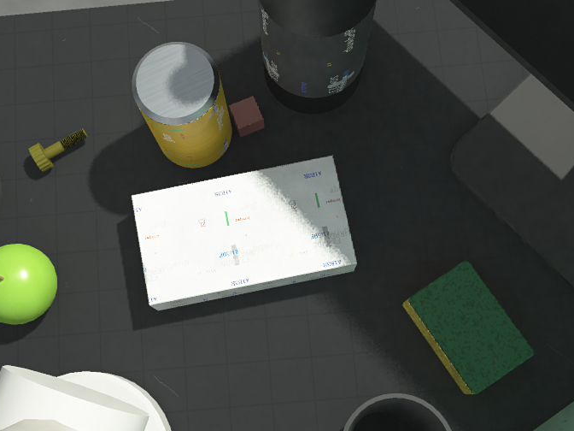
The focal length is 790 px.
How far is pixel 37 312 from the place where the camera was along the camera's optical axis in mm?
629

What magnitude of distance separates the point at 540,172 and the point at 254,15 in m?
0.29

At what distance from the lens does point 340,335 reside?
0.66 meters

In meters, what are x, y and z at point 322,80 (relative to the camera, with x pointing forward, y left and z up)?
(0.628, -0.028, 0.107)

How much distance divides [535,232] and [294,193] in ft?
0.68

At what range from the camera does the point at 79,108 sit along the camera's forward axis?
2.316 feet

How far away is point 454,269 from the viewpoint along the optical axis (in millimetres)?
631

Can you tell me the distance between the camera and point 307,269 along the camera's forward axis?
62.8 cm

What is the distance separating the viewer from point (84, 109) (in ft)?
2.31

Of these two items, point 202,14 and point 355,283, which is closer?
point 355,283

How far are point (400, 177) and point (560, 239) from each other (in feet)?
0.47

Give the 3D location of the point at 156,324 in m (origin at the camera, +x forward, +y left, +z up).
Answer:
(0.663, 0.110, -0.092)

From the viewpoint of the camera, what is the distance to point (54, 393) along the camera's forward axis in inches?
18.92

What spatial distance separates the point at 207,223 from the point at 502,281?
0.25m

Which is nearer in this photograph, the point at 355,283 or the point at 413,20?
the point at 355,283

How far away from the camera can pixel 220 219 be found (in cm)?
63.8
